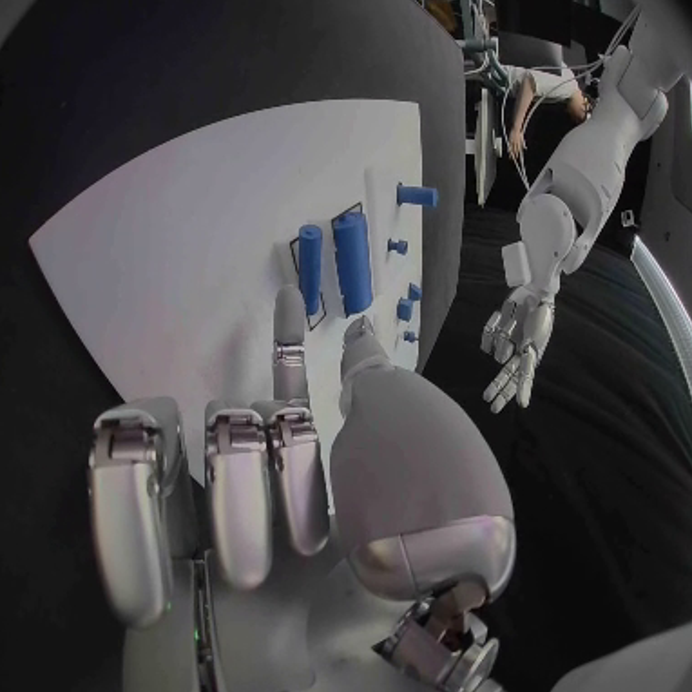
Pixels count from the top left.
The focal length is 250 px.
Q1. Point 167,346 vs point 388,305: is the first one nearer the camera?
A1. yes

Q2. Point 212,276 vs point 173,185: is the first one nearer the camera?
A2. no

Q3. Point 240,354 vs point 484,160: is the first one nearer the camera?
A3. yes

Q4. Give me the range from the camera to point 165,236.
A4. roughly 9.1 centimetres

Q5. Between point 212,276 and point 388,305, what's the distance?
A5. roughly 22.3 centimetres

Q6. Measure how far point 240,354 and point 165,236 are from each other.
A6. roughly 7.1 centimetres

